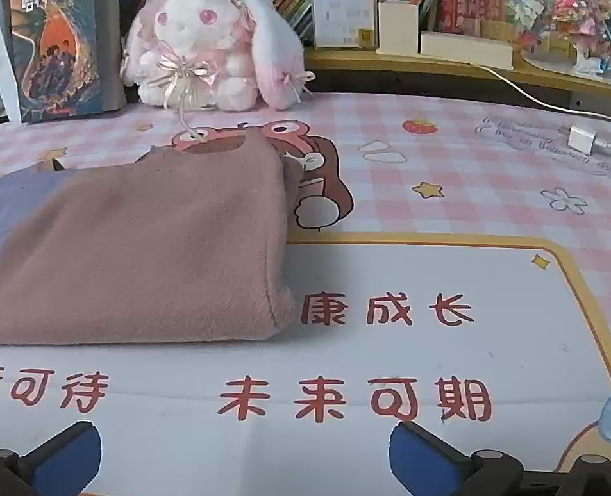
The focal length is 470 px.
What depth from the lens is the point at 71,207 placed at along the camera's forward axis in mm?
323

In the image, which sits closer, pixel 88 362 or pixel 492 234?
pixel 88 362

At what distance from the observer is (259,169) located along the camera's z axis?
333 millimetres

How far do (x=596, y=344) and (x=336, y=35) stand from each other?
0.51 metres

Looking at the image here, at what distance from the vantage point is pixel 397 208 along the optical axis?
0.36m

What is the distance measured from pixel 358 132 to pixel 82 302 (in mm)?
331

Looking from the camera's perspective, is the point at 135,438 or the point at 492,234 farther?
the point at 492,234

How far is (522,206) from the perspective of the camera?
1.206ft

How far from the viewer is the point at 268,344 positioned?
0.831ft

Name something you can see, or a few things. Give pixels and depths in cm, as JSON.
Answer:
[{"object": "tablecloth", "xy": [483, 188], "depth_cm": 38.9}, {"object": "folded garment", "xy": [79, 245], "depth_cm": 28.6}, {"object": "plush rabbit", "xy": [204, 47], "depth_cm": 50.1}]

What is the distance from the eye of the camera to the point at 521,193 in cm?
38.3

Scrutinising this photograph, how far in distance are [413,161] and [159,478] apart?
0.34m

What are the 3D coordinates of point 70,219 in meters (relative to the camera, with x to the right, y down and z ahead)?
(-0.165, -0.024, 0.311)

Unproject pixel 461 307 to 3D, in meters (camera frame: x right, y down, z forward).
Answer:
(0.093, 0.033, 0.273)

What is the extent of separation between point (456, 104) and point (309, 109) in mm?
184

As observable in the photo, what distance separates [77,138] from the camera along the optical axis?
0.52 m

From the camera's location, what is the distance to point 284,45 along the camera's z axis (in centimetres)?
50.5

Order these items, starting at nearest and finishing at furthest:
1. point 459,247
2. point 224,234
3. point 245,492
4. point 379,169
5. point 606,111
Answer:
point 245,492, point 224,234, point 459,247, point 379,169, point 606,111
